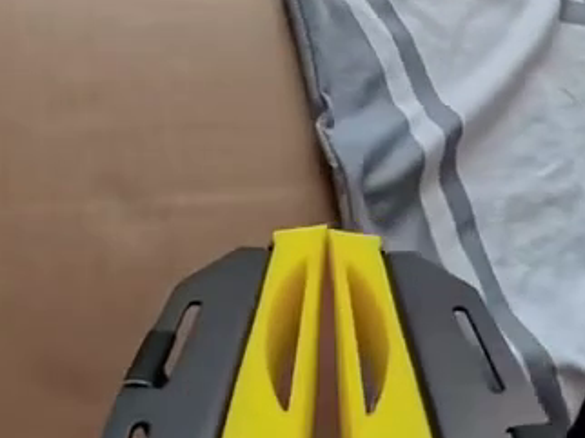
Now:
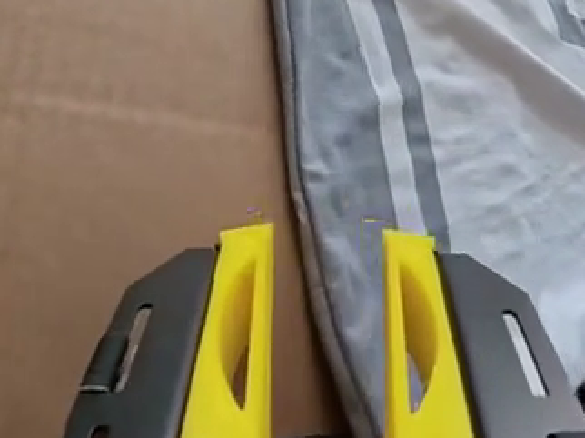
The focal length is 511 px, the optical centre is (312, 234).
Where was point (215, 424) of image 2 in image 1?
moved
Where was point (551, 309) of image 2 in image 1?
out of view
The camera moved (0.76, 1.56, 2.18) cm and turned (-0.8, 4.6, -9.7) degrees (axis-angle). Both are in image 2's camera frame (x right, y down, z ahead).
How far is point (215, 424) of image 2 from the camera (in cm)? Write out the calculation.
Same point in image 1: it moved, so can't triangulate
Depth ≈ 7.6 cm
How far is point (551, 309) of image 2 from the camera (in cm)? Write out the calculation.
Same point in image 1: out of view, so can't triangulate
Depth ≈ 27.0 cm
